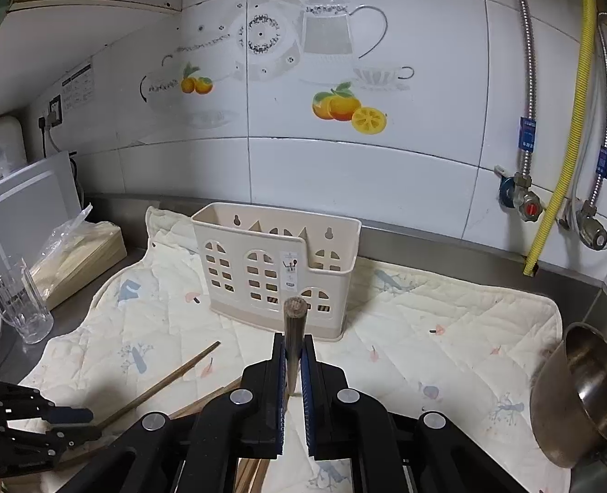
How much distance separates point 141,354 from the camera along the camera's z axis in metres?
0.300

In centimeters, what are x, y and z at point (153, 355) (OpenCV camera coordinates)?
(-19.1, 13.7, 30.2)

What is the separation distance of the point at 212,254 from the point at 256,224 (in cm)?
6.8

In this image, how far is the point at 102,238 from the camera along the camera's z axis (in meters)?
0.475

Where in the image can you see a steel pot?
[586,395]

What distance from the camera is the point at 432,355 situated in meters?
0.319

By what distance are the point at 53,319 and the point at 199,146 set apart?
40.9 centimetres

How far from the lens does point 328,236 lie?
1.109ft

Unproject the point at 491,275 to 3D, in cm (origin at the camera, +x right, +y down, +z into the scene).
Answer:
(27.7, 3.6, 34.5)

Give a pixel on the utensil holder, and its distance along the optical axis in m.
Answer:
(275, 263), 0.301 m

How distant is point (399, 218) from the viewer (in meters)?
0.388

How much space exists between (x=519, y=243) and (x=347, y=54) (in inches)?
14.05

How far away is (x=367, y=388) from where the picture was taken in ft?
0.918

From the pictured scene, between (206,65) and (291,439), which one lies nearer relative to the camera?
(291,439)

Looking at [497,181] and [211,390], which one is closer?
[211,390]

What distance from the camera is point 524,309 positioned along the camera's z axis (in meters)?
0.324

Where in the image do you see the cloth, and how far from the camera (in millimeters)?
(426, 327), 360 millimeters

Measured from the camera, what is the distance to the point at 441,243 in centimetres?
35.7

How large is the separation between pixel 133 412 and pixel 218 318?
0.587ft

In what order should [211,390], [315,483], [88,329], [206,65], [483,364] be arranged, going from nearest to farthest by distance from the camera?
[315,483] < [211,390] < [483,364] < [88,329] < [206,65]
